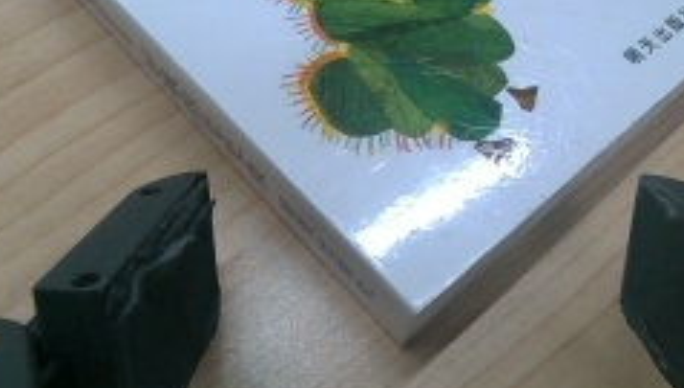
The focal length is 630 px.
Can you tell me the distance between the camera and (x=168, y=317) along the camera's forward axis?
0.077m

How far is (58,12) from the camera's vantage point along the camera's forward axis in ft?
0.463

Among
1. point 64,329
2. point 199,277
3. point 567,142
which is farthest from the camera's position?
point 567,142

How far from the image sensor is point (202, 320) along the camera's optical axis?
0.294 ft

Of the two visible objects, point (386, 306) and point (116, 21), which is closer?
point (386, 306)

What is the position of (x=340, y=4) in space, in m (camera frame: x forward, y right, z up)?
(0.124, 0.000, 0.037)

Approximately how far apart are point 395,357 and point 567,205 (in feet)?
0.154

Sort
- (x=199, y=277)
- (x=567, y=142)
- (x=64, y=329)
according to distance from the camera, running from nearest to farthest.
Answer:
(x=64, y=329)
(x=199, y=277)
(x=567, y=142)

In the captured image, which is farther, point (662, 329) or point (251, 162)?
point (251, 162)

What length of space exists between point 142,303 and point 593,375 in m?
0.076

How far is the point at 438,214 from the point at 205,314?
40 mm

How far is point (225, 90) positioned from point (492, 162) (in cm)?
4.8

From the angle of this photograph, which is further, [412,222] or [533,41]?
[533,41]

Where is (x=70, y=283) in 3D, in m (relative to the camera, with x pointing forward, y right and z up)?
(0.065, -0.028, -0.009)

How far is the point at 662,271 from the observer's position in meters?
0.083

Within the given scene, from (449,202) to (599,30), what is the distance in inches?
2.16

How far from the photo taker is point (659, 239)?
0.275ft

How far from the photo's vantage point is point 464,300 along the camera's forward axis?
11.0 cm

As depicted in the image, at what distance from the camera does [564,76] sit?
119 mm

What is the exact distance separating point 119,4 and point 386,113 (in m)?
0.055

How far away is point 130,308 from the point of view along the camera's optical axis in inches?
2.67

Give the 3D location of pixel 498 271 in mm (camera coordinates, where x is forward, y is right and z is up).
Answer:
(113, 29, -14)

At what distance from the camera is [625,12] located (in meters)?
0.130
